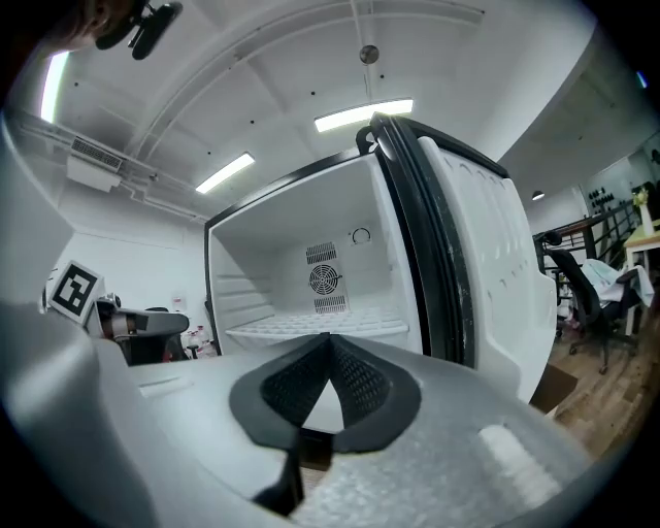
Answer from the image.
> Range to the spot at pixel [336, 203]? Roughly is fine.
Looks like 28 cm.
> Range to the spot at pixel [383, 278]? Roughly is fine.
Looks like 36 cm.
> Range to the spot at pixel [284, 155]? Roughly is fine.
Looks like 235 cm.
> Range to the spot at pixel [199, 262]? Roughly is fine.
Looks like 285 cm.
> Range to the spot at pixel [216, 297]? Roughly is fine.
Looks like 28 cm.
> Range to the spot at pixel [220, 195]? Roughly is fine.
Looks like 278 cm.
